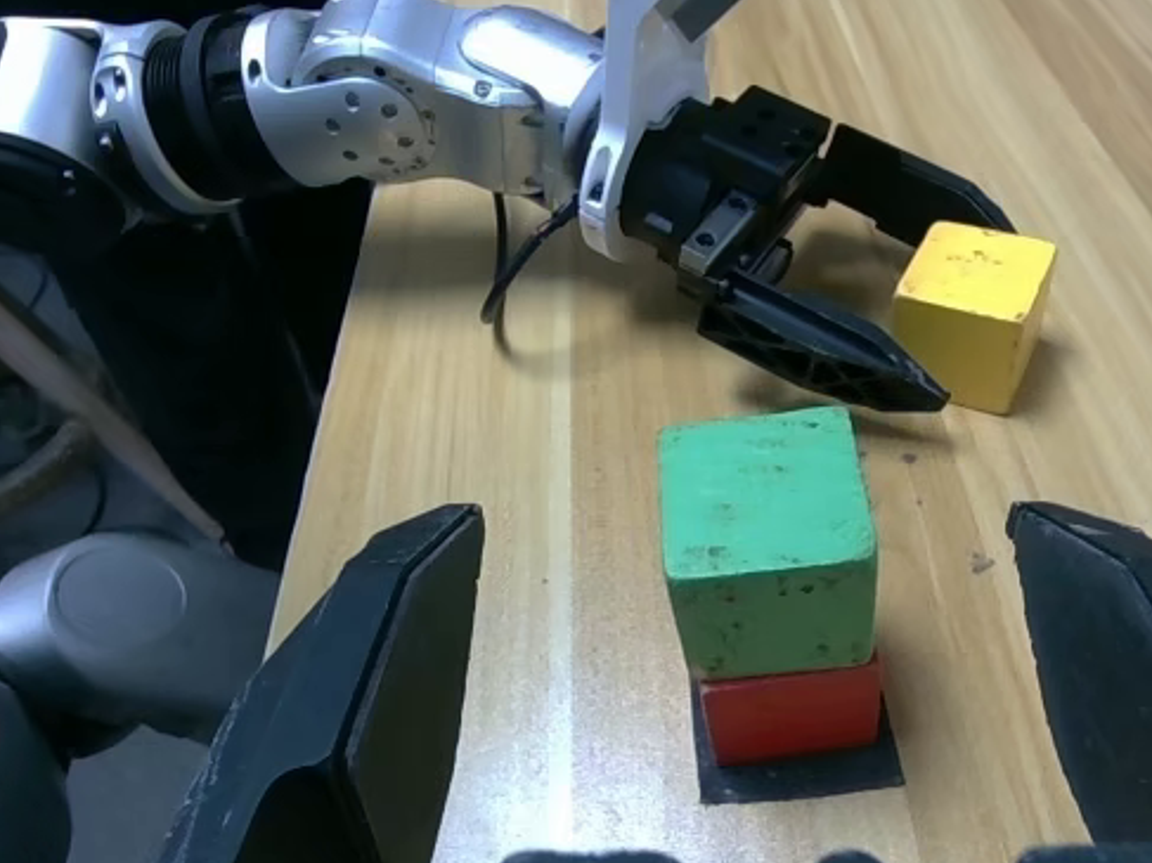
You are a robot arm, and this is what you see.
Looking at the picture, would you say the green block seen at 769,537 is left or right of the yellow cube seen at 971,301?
Left
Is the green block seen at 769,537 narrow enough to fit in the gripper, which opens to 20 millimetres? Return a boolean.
False
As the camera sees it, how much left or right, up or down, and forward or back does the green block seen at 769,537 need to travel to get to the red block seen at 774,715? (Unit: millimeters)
Right: 6 millimetres / down: 41 millimetres / forward: 38 millimetres
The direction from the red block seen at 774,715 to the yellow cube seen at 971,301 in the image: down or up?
Up
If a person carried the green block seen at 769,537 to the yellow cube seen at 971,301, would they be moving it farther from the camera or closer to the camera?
Farther
